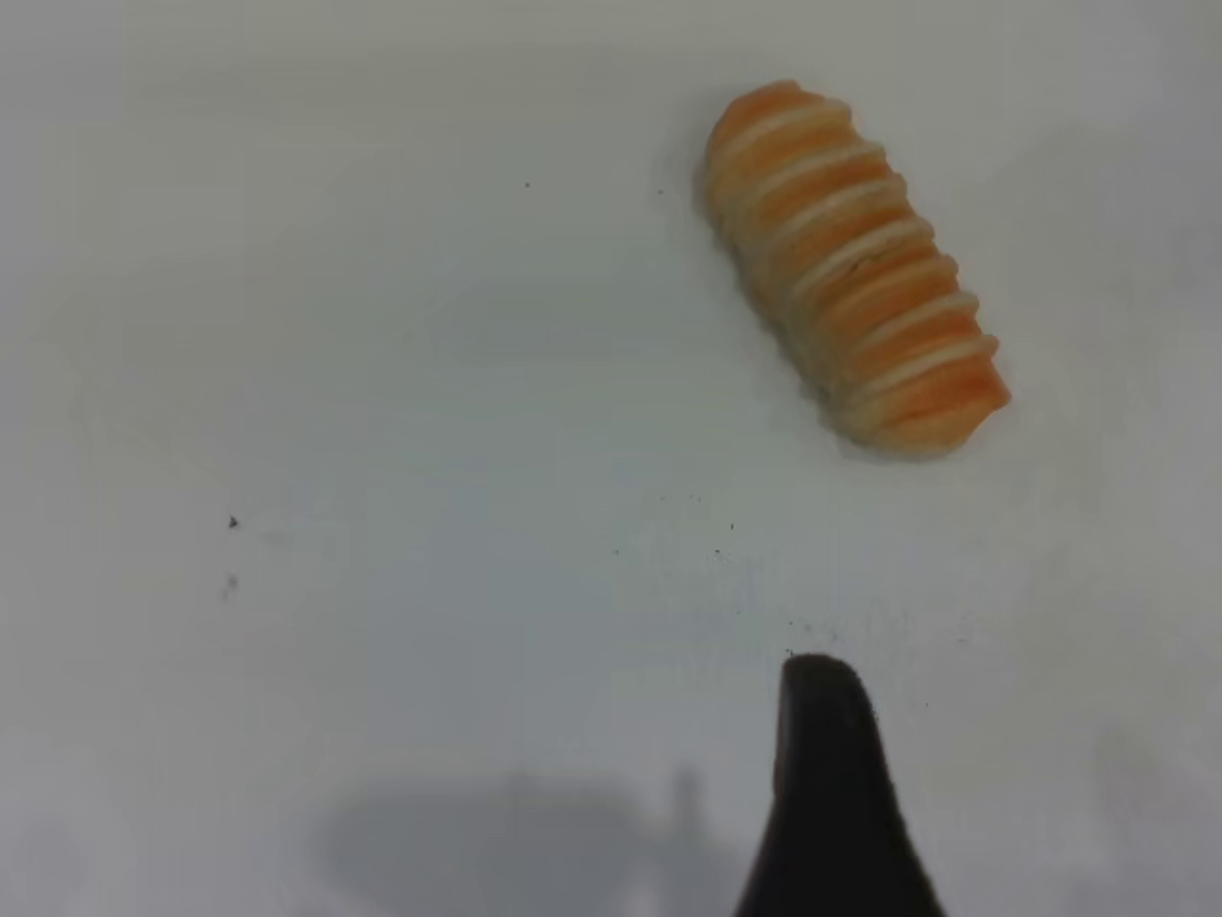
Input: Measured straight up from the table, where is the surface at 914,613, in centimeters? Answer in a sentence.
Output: Measured up from the table, the surface at 914,613 is at 0.0 cm.
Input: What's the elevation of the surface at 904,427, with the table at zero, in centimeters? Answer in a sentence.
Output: The surface at 904,427 is 3.3 cm above the table.
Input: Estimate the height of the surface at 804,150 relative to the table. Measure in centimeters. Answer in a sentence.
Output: The surface at 804,150 is 3.7 cm above the table.
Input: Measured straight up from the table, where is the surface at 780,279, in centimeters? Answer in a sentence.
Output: Measured up from the table, the surface at 780,279 is at 2.6 cm.
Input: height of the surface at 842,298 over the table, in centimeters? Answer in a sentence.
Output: Measured up from the table, the surface at 842,298 is at 3.9 cm.
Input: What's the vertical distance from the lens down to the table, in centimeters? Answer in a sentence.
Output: The lens's height over the table is 39.7 cm.
